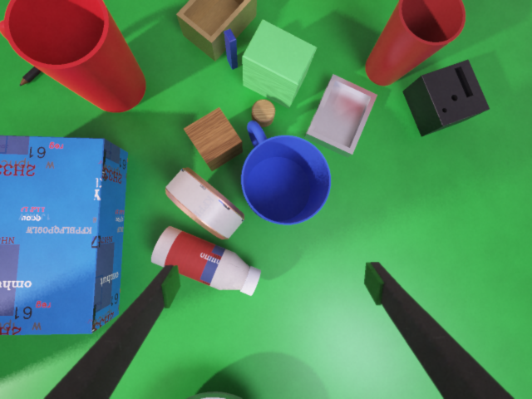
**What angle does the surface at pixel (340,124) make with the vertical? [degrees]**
about 90 degrees

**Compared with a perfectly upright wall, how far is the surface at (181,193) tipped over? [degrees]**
about 65 degrees

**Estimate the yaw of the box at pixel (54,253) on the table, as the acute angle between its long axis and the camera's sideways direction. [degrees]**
about 89 degrees

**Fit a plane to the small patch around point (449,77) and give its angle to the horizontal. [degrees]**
about 0 degrees

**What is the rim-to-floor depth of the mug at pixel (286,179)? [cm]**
about 7.2 cm

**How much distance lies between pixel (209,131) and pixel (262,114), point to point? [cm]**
about 7.2 cm

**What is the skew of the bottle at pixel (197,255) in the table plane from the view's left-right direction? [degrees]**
about 23 degrees

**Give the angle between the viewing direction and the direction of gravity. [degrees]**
about 6 degrees

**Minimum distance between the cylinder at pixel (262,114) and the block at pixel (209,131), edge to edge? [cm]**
about 3.3 cm

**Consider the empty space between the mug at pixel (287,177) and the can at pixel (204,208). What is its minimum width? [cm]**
about 1.0 cm

